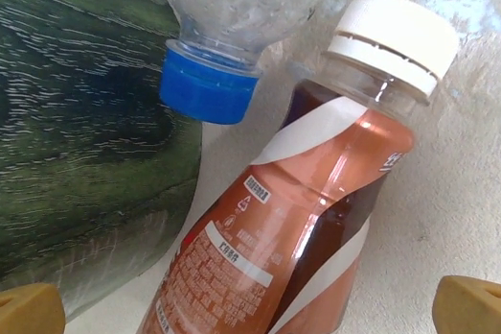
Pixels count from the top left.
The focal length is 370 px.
**If every pixel's y were replaced by height minus y, which side would the white cap located at (395, 40) land on, right or left? Return JSON.**
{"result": "right"}

**A crop window starts centred on the image; to move it farther from the white cap located at (395, 40), should it slide left or right? Return JSON.**
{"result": "left"}

